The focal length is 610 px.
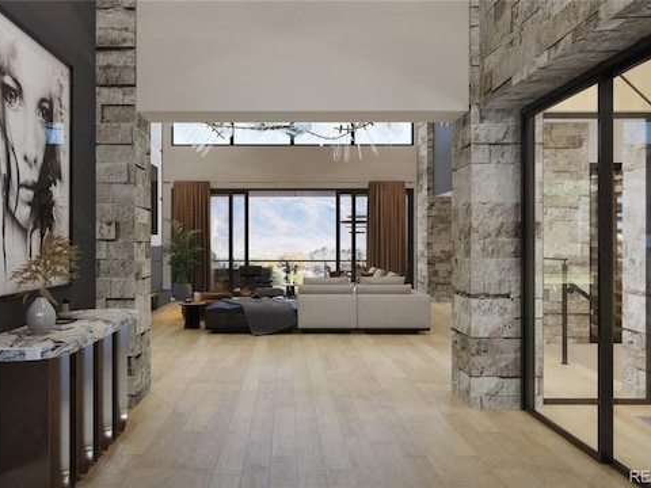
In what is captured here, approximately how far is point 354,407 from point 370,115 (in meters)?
2.30

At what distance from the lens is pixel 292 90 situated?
468 centimetres

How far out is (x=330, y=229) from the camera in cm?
1409

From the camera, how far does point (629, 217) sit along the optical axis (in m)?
3.44

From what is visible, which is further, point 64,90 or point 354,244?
point 354,244

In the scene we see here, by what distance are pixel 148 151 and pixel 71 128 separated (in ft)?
3.65

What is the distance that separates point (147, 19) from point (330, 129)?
9177 millimetres

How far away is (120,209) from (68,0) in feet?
4.98

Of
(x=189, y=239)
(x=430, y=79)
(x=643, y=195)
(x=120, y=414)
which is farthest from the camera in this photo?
(x=189, y=239)

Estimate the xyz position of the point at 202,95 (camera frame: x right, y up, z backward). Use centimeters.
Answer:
(-95, 115, -466)

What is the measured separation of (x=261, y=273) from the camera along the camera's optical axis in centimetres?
1322

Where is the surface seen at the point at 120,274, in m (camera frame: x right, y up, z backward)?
(-1.60, -0.24, -4.64)

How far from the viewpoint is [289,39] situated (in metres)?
4.67

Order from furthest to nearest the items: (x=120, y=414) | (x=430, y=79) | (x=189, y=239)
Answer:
1. (x=189, y=239)
2. (x=430, y=79)
3. (x=120, y=414)

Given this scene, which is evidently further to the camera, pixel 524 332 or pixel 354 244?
pixel 354 244

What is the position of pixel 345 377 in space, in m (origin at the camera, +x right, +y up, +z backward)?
(0.18, -1.28, -5.87)

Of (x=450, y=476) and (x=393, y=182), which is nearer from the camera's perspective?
(x=450, y=476)

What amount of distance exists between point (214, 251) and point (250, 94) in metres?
9.43

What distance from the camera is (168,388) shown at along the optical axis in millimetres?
5280

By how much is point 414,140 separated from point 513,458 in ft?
35.9

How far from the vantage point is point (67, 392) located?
9.59ft

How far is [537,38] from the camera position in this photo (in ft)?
12.3

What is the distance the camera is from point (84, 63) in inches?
171
